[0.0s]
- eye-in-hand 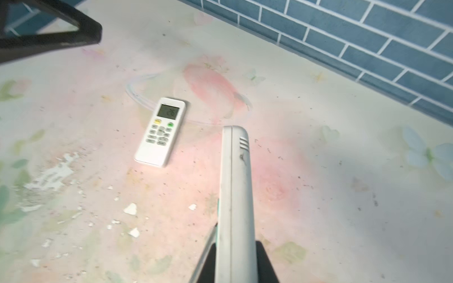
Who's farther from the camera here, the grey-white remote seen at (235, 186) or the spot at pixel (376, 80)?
the spot at pixel (376, 80)

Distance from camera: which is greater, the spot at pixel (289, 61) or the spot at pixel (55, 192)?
The spot at pixel (289, 61), it's more distant.

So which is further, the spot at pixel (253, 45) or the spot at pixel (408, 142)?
I'd go with the spot at pixel (253, 45).

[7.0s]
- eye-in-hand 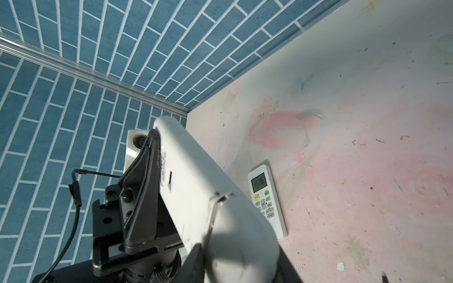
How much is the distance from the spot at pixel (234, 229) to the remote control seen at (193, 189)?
I get 3.4 centimetres.

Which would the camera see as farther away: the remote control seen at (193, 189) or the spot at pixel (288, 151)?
It would be the spot at pixel (288, 151).

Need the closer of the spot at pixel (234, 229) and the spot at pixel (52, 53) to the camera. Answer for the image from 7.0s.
The closer one is the spot at pixel (234, 229).

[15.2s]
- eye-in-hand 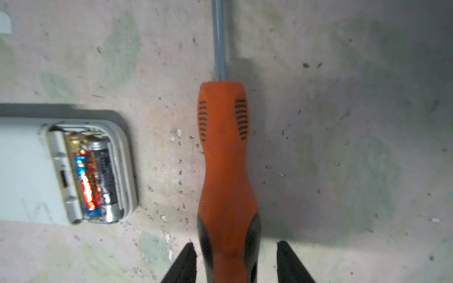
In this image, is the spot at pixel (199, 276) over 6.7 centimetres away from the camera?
Yes

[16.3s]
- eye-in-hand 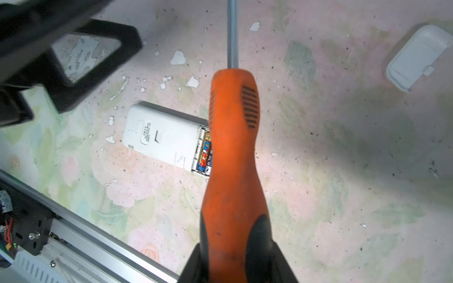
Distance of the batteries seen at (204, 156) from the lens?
I'd estimate 22.3 centimetres.

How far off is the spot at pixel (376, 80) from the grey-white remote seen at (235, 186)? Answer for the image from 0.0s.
About 50.9 centimetres, straight-line.

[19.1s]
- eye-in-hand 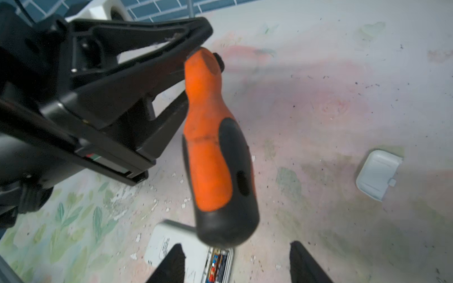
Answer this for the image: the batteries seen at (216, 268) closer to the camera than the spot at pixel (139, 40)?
No

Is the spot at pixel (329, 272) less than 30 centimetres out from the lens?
Yes

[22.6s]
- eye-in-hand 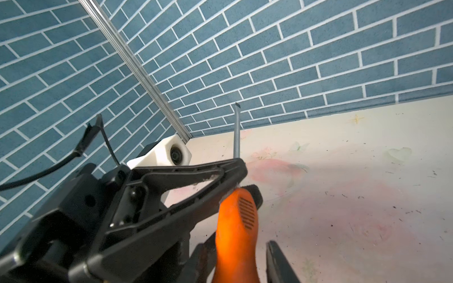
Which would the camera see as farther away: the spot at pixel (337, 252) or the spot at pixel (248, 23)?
The spot at pixel (248, 23), by depth.

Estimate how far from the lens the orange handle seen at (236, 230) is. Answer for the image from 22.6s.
Around 8.5 centimetres.

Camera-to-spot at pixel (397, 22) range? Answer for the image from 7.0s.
The camera is 26.3 centimetres from the spot at pixel (397, 22).

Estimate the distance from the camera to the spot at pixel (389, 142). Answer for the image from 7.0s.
23.6 centimetres from the camera.

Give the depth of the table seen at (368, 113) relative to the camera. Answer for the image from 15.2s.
8.7 centimetres or so.

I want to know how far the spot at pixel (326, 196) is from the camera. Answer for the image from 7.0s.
28.3 centimetres.

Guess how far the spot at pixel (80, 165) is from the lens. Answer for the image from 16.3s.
The spot at pixel (80, 165) sits about 29.2 centimetres away.

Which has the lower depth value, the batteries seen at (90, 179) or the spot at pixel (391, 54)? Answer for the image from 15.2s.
Going with the spot at pixel (391, 54).

